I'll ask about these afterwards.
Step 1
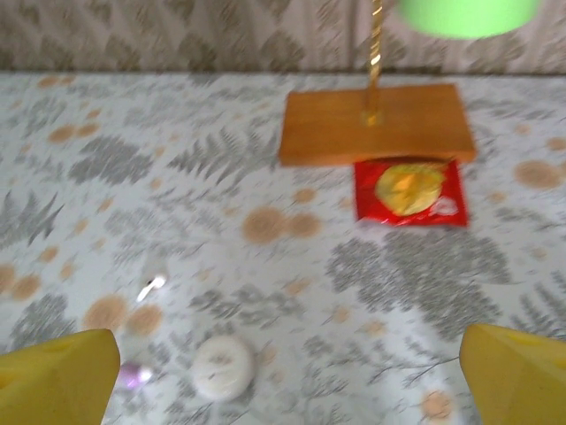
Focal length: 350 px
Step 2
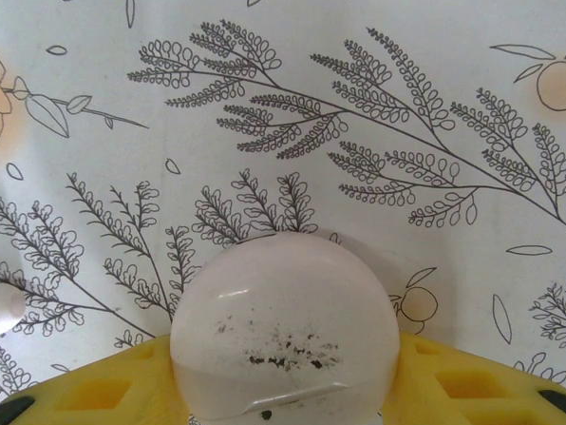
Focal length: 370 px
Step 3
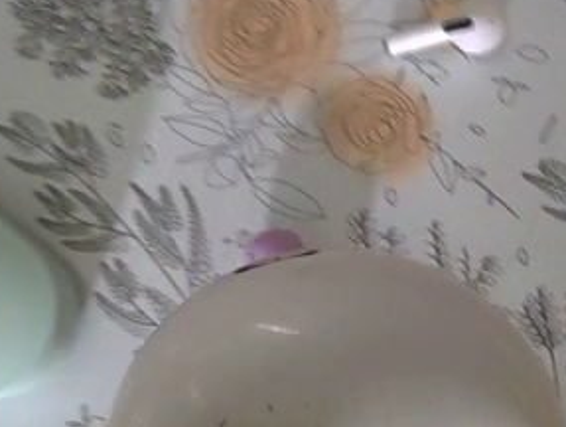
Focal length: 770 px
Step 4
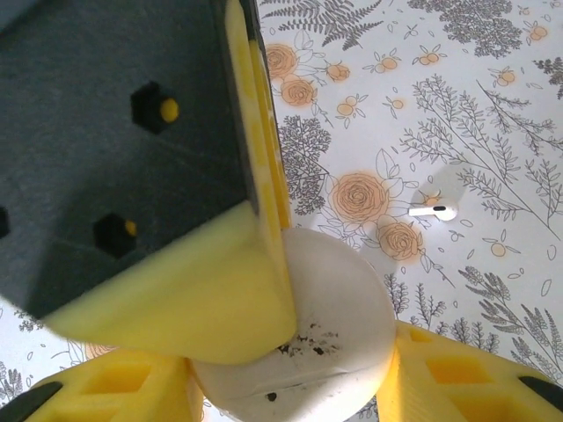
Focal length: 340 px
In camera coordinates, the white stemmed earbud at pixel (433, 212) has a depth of twenty-three centimetres.
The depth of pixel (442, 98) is twenty-eight centimetres.
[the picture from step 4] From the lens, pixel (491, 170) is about twenty-five centimetres away.
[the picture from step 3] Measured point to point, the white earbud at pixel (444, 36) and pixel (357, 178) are four centimetres apart.
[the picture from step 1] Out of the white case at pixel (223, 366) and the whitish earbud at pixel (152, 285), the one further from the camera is the whitish earbud.
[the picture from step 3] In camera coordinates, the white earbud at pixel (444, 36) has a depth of twenty centimetres.
